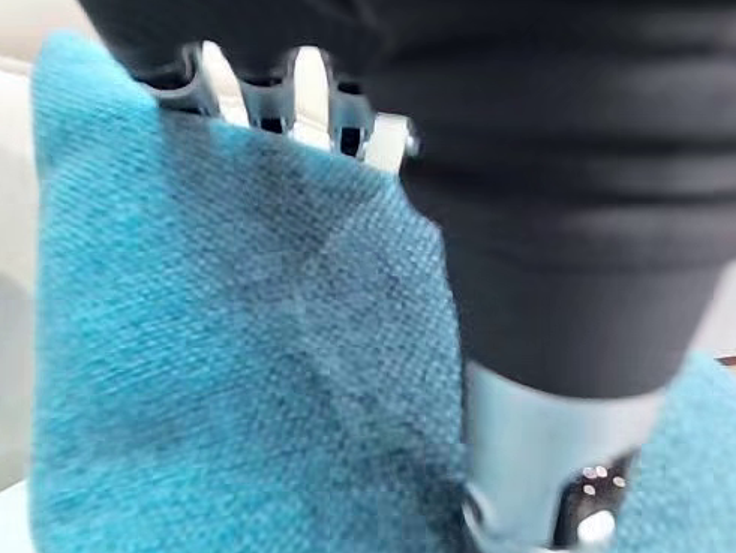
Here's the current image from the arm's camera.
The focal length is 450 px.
Operator: Where along the depth axis is the fabric at x=227, y=411, counting from the camera?
Robot: Maybe 101 mm.
Operator: distance from camera to the point at x=357, y=501?
Robot: About 97 mm from the camera.
Operator: How far does the point at x=239, y=233 lie from the point of view of this shot?
Robot: Roughly 116 mm from the viewpoint.
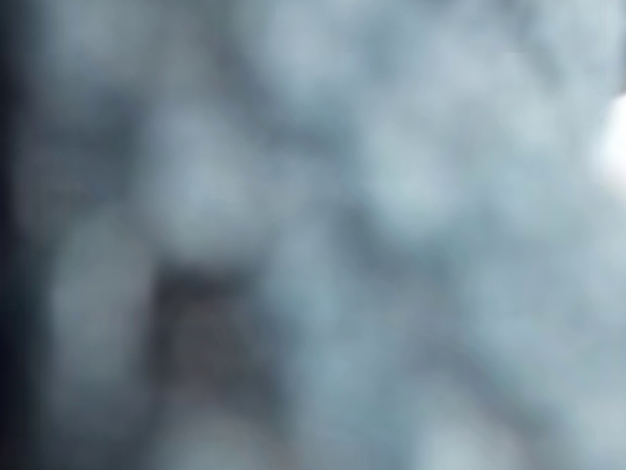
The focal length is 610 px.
Operator: Where along the depth axis is the fabric at x=373, y=270, counting from the camera?
Robot: Maybe 69 mm.
Operator: distance from camera to the point at x=371, y=67?
Robot: About 70 mm from the camera.
Operator: How far does the point at x=420, y=65 lie from the point of view of this shot?
Robot: Roughly 73 mm from the viewpoint.
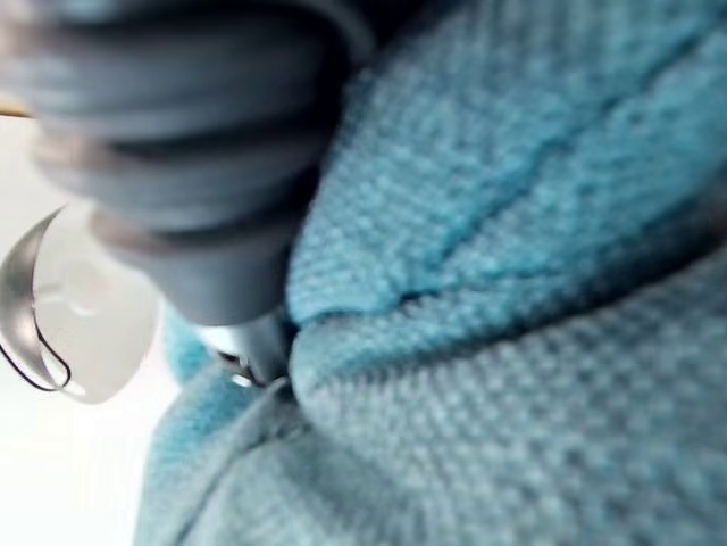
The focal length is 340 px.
Operator: Where along the depth axis is the blue knit at x=511, y=286, counting from the camera?
Robot: Maybe 61 mm.
Operator: distance from camera to the point at x=159, y=274?
Robot: About 82 mm from the camera.
Operator: How far does the point at x=323, y=259 lie from the point of view of this shot?
Robot: Roughly 72 mm from the viewpoint.
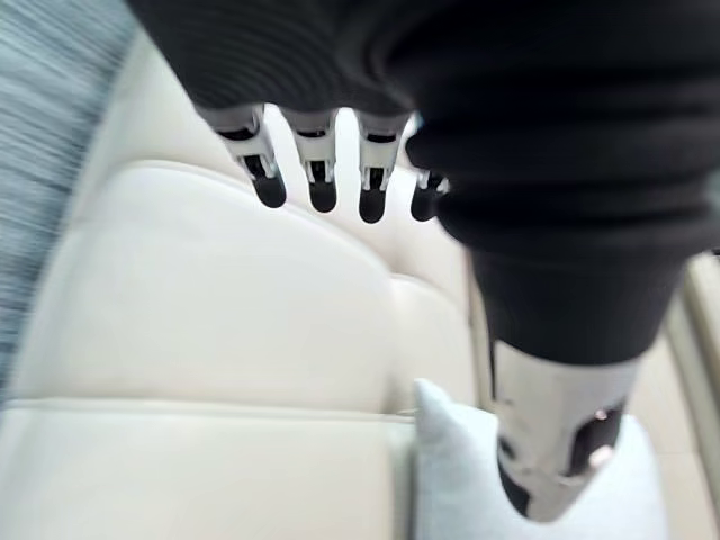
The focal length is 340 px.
Operator: Where along the depth axis is the point at x=416, y=151, counting from the camera?
Robot: Maybe 58 mm.
Operator: distance from camera to the point at x=330, y=72?
Robot: About 63 mm from the camera.
Operator: How far does the point at x=533, y=146 lie from the point of view of this shot?
Robot: Roughly 47 mm from the viewpoint.
